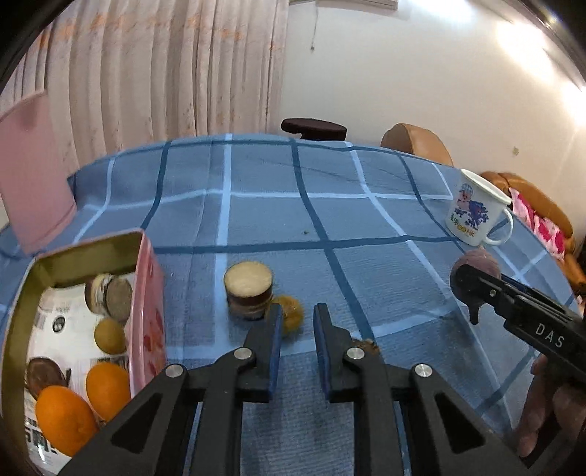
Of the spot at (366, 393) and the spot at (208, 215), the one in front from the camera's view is the spot at (366, 393).
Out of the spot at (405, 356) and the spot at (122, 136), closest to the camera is the spot at (405, 356).
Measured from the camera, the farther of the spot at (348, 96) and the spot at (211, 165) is the spot at (348, 96).
